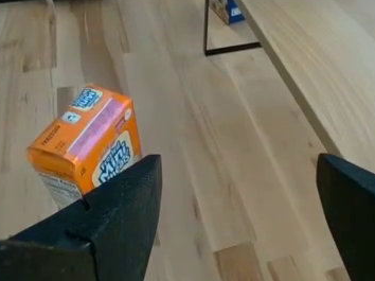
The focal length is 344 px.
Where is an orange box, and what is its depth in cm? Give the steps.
Position in the image: (83, 146)
Edges: (37, 172), (134, 108)
Apparent size = sqrt((134 - 37)**2 + (172 - 108)**2) = 116 px
True size ~ 8.2 cm
Distance = focal length * true size / apparent size = 344 * 8.2 / 116 = 24.3 cm
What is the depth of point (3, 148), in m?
0.37
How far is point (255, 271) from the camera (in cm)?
30.3
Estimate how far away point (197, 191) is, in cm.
35.2
